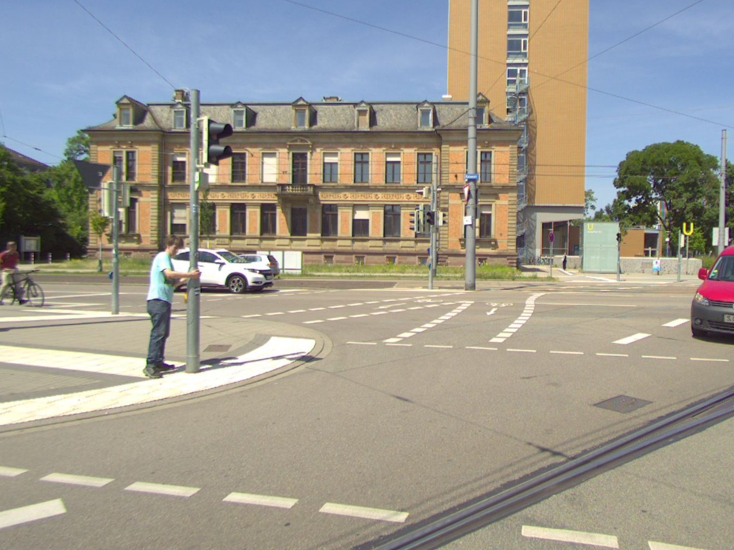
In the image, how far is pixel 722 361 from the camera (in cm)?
741

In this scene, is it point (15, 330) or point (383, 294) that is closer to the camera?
point (15, 330)

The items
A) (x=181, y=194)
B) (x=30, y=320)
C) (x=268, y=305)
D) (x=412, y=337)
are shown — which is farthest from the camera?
(x=181, y=194)

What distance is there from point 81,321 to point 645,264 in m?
46.0

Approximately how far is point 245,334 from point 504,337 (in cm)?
480

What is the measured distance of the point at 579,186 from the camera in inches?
2649

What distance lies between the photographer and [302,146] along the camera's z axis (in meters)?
45.1

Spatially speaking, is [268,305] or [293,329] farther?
[268,305]

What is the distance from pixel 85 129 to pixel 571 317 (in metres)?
45.9

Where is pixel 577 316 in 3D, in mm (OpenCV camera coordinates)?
(5035, 958, 12657)

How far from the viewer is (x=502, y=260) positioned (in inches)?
1652

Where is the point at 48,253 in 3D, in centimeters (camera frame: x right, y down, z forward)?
(-3114, -209, 5599)

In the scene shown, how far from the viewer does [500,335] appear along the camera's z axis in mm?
10017

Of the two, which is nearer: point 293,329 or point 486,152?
point 293,329

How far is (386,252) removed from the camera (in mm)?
44238

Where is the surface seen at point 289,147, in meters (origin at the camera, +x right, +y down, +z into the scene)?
(-6.34, -10.16, 45.20)

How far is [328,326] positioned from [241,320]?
2185 millimetres

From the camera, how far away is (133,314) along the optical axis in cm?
1358

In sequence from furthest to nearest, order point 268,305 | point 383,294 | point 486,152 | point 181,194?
point 181,194 > point 486,152 > point 383,294 > point 268,305

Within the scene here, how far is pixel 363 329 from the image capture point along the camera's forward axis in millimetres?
11254

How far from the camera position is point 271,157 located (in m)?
45.7

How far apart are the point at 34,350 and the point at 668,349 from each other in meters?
9.72

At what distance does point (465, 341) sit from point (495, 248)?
1329 inches
